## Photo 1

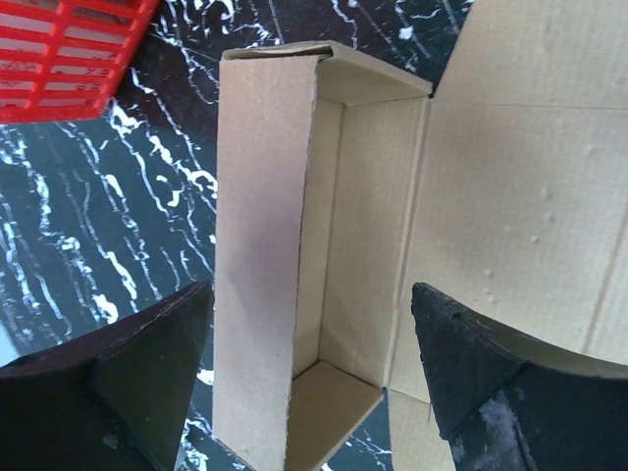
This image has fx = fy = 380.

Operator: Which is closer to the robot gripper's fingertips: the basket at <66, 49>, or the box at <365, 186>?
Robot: The box.
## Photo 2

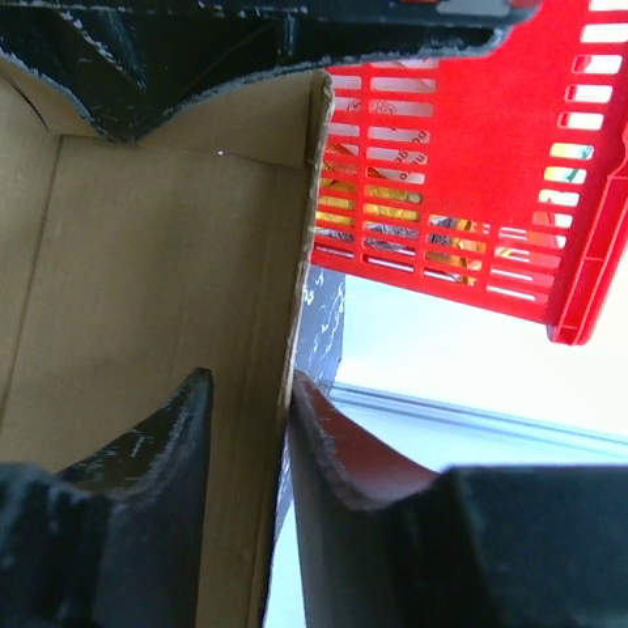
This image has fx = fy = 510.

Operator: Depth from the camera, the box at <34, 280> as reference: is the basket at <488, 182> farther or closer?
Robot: Farther.
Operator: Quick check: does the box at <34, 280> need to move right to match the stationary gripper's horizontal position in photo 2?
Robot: Yes.
